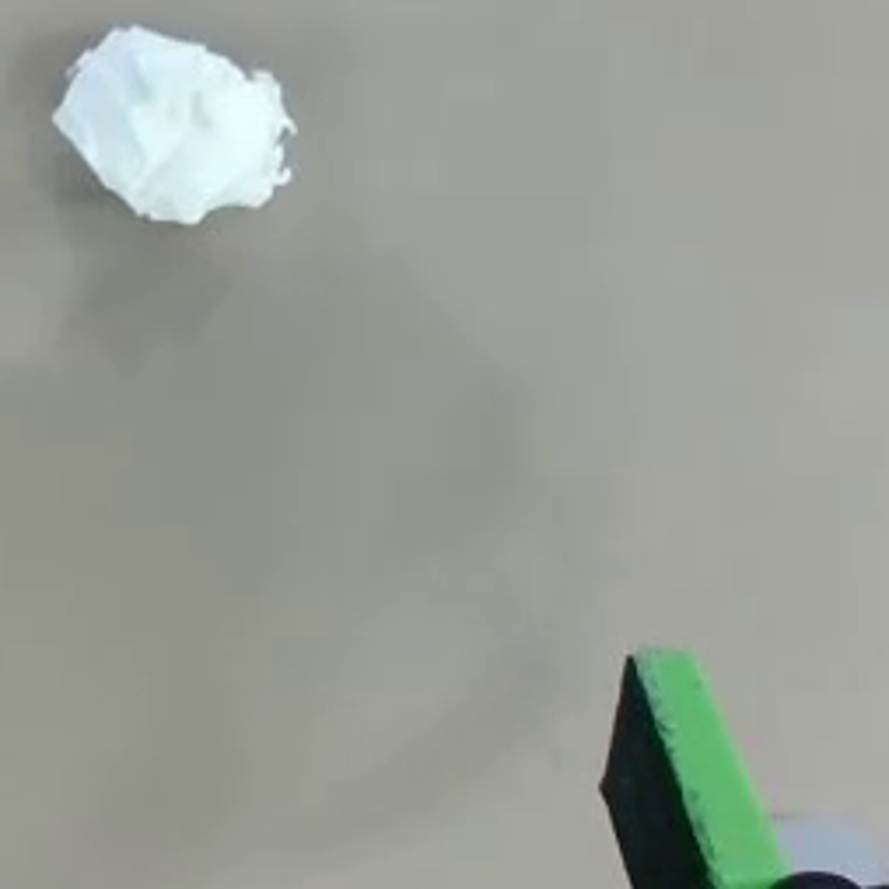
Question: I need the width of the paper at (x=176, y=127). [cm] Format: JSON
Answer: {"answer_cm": 5.4}

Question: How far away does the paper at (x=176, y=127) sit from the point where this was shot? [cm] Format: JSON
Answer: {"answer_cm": 27.7}

